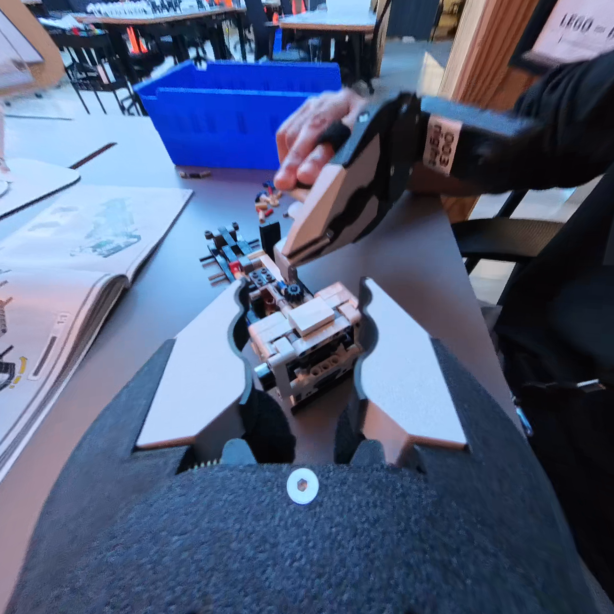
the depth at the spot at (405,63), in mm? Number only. 4485
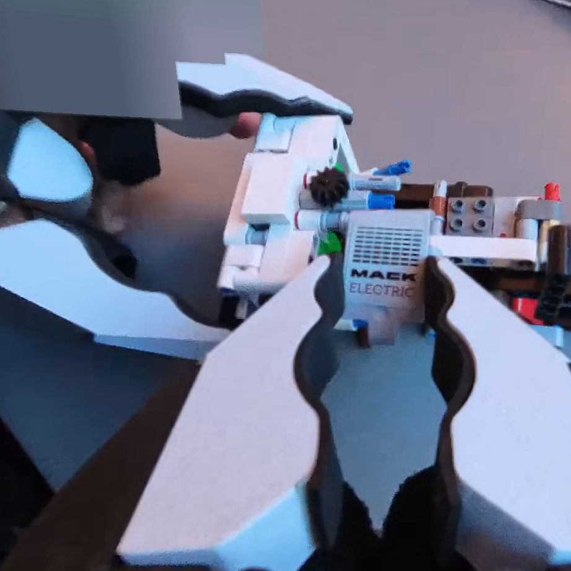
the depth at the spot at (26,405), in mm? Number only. 258
